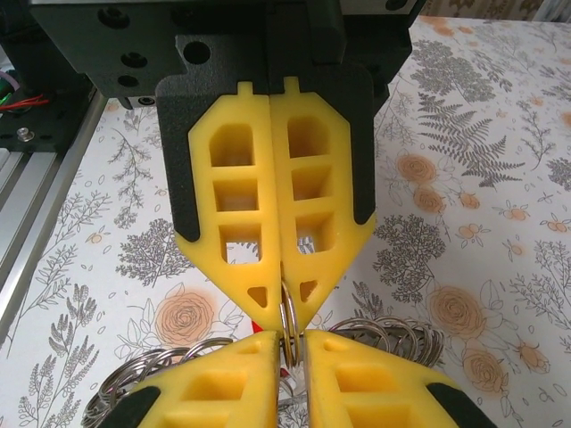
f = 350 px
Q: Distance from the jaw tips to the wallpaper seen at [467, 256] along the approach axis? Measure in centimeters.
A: 17.3 centimeters.
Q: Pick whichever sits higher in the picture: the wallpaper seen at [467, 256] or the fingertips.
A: The wallpaper seen at [467, 256].
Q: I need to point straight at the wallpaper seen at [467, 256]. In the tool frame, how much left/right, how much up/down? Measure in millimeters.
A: Right: 147 millimeters / down: 80 millimeters.
